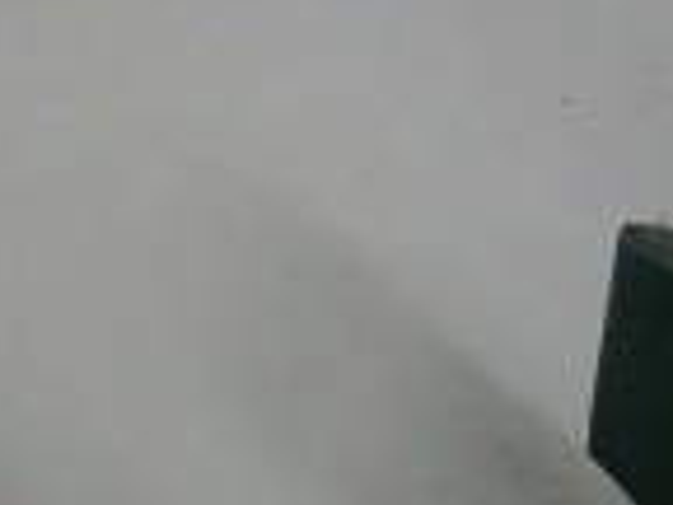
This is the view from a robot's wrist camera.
Q1. Determine whether pixel (25, 488) is positioned farther from the camera than pixel (207, 35).
A1. No.

Q2. Please estimate how far pixel (25, 488) lies from pixel (259, 460). I need it in cm. Roughly is fine.
A2. 4

Q3. Find the real distance, not the image one, between pixel (539, 273) and pixel (11, 493). I need it in cm. Roughly is fine.
A3. 8

Q4. Estimate depth: pixel (259, 460). I need it in cm. Roughly is fine.
A4. 14

Q5. Report the depth value at pixel (535, 114). I need it in cm. Roughly is fine.
A5. 16

Q6. Quick one: depth of pixel (11, 493), in cm? Roughly is fine.
A6. 15

Q7. I need to know if pixel (539, 273) is closer than 33 centimetres to the camera.
A7. Yes.

